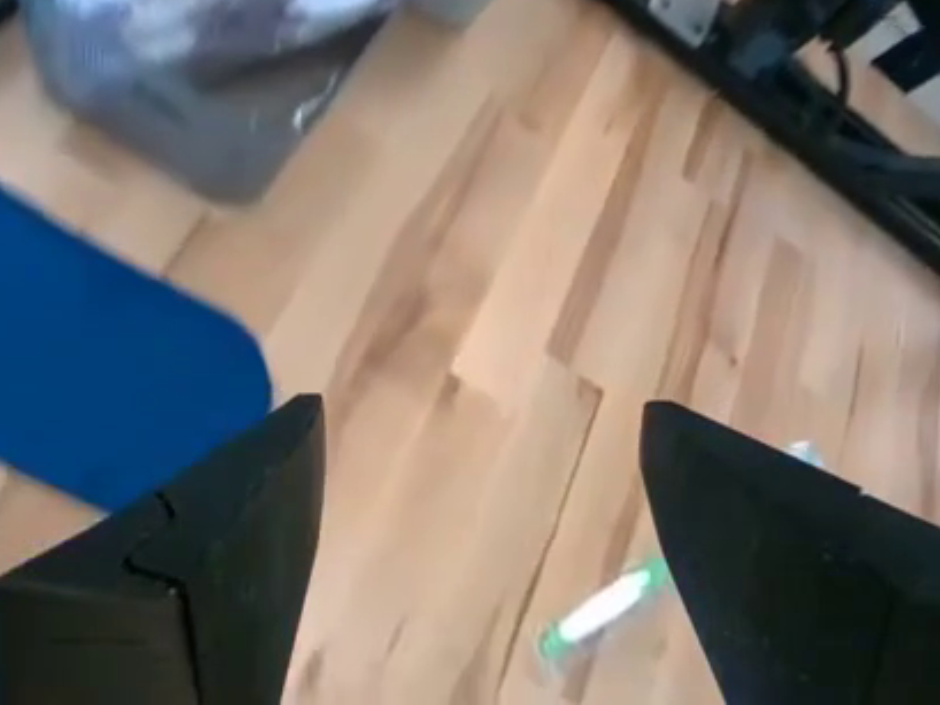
Query: fingertips to the grey bin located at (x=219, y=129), forward component along the gripper's pointing direction only?
Result: roughly 21.5 cm
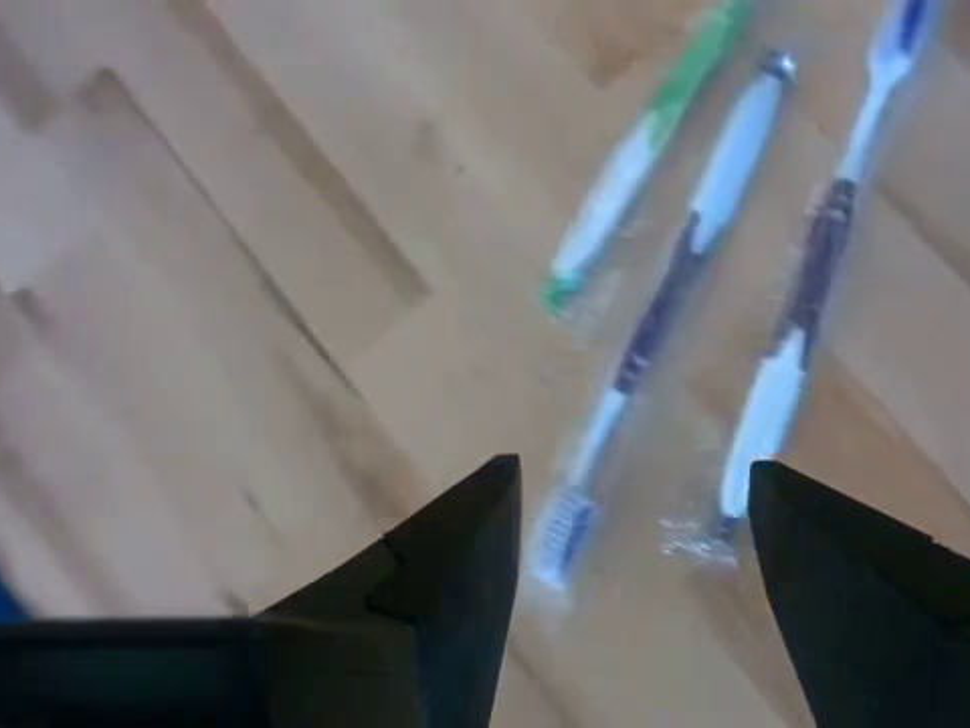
Query: fingertips to the toothbrush located at (x=744, y=134), forward component along the gripper's pointing direction only?
Result: roughly 12.8 cm
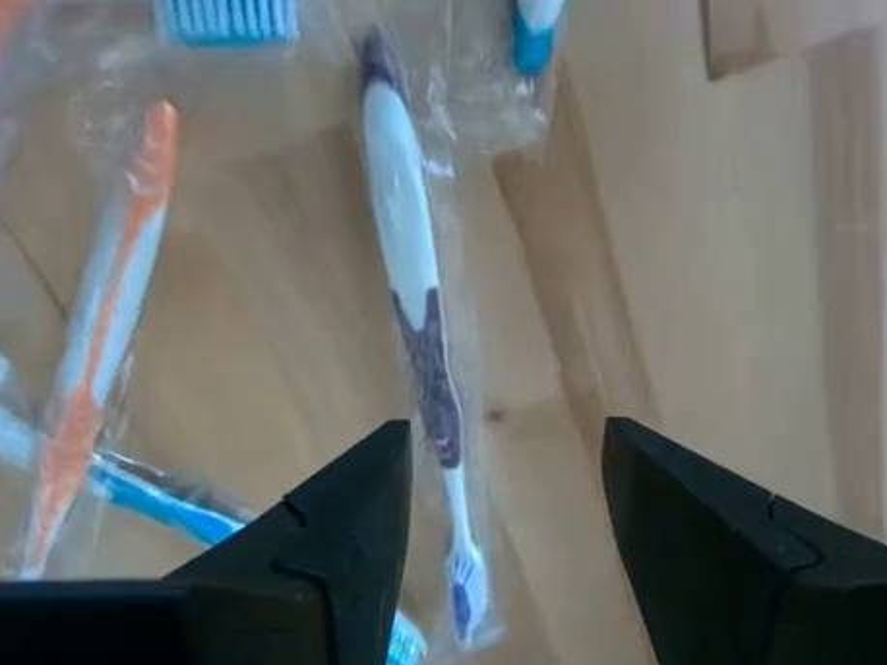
Query: fingertips to the toothbrush located at (x=130, y=225), forward component along the gripper's pointing direction only?
Result: roughly 5.5 cm
